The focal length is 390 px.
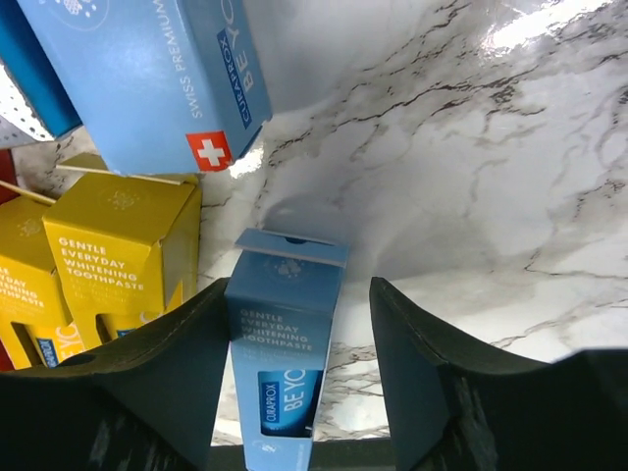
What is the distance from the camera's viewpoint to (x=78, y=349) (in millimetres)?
189

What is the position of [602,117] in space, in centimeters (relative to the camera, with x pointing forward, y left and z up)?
(10.2, -7.7, 3.2)

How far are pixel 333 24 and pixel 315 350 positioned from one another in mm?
102

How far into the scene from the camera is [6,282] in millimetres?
142

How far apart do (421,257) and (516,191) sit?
4.0 centimetres

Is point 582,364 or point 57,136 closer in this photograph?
point 582,364

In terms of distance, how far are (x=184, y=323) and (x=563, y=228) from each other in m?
0.121

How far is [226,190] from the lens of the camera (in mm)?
139

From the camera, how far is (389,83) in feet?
0.349

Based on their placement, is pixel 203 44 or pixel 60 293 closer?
pixel 203 44

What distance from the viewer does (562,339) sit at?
159 mm

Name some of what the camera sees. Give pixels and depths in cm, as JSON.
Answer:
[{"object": "light blue box", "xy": [286, 364], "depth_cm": 14.4}]

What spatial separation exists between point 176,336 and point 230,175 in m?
0.063

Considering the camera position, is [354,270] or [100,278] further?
[354,270]

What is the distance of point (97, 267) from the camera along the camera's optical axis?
4.81 inches

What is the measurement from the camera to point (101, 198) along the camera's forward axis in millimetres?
122

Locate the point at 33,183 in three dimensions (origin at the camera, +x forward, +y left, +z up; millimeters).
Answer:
(152, 113, 22)

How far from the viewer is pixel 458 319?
0.162 m
